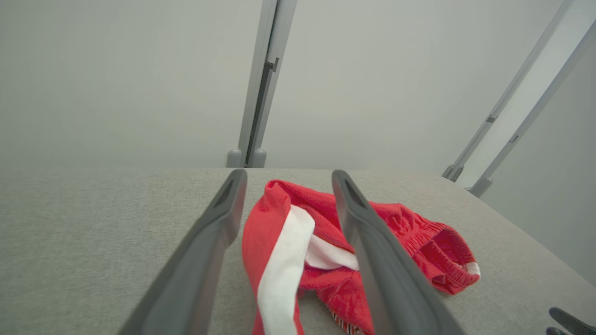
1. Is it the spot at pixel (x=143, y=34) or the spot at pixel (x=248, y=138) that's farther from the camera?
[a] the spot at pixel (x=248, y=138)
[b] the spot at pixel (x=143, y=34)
[a]
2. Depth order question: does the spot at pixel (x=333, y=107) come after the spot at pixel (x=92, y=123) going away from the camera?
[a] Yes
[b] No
[a]
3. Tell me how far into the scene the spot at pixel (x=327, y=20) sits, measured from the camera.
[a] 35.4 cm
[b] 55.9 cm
[b]
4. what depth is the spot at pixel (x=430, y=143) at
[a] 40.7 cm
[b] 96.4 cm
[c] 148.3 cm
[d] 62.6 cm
[b]
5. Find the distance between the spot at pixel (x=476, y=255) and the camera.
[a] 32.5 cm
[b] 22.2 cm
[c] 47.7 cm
[a]
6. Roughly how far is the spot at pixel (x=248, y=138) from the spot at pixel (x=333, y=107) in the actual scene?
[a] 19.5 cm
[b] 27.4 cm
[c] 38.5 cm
[b]
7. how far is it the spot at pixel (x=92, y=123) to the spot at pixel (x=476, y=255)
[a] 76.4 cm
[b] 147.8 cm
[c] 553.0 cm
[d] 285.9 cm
[a]
